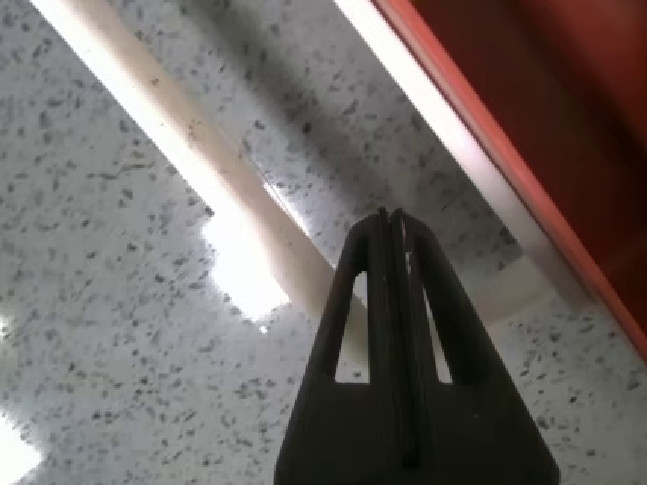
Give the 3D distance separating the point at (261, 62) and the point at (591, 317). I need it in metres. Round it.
Estimated: 0.13 m.

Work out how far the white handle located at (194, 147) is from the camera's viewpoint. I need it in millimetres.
Around 118 mm.

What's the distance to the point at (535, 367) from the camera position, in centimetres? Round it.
Roughly 16 cm from the viewpoint.

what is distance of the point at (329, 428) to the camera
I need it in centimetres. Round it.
Roughly 7 cm.

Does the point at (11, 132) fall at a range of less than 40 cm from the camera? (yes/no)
yes

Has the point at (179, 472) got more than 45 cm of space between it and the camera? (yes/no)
no

